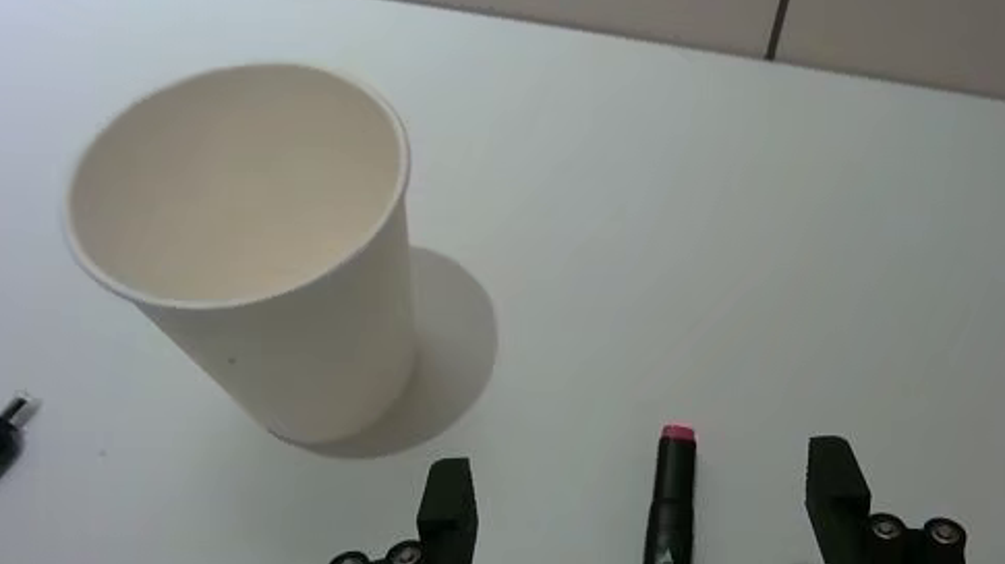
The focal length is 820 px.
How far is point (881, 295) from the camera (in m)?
0.362
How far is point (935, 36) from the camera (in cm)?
40.3
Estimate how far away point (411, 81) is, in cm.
40.8
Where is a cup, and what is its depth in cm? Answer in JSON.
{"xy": [237, 206], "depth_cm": 26.6}
